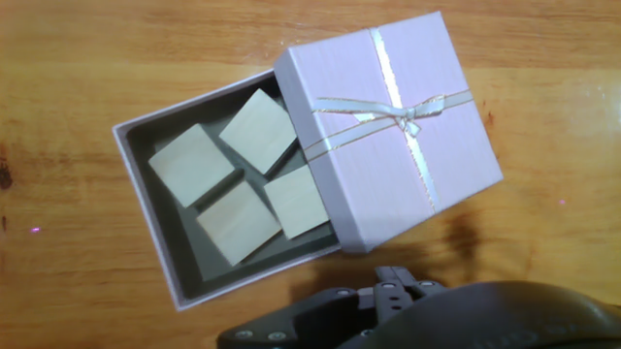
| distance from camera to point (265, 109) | 35 cm |
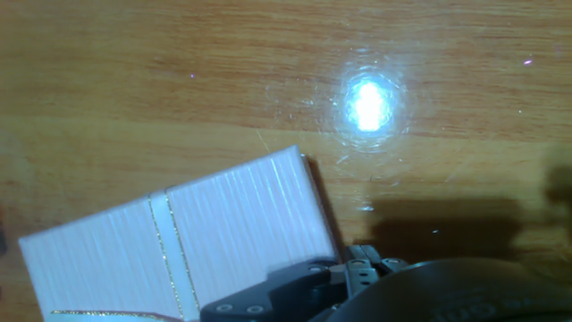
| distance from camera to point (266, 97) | 29 cm |
